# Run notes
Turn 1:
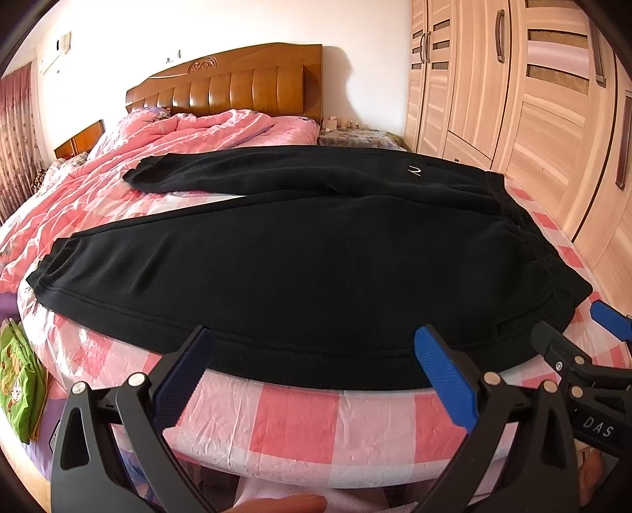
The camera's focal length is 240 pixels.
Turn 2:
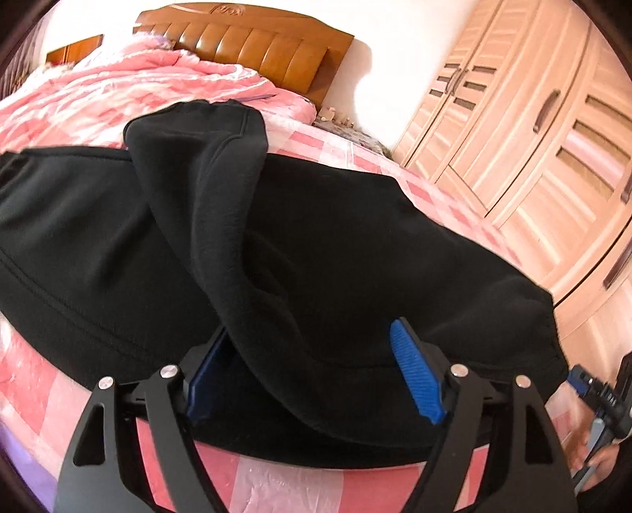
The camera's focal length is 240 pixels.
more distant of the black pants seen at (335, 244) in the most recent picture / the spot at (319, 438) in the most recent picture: black pants seen at (335, 244) in the most recent picture
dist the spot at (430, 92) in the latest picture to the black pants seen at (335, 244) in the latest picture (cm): 170.0
